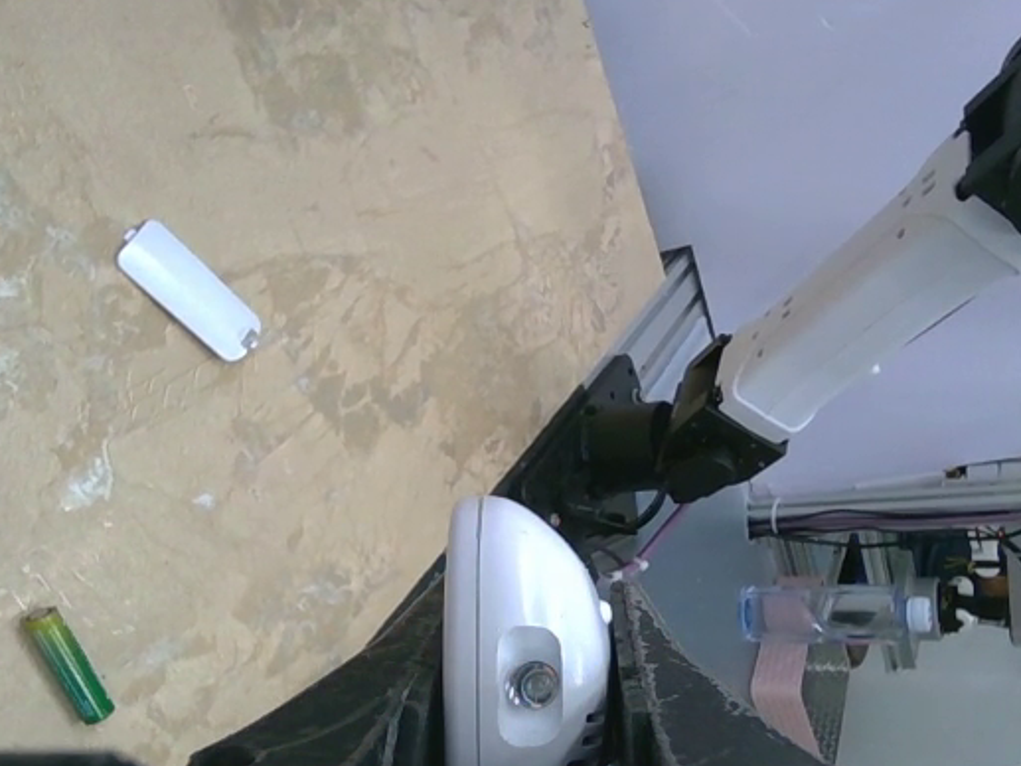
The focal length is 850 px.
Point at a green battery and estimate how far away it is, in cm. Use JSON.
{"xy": [46, 626], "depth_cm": 27.8}
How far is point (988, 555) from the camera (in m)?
1.416
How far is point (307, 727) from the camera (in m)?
0.080
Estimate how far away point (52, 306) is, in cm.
29.5
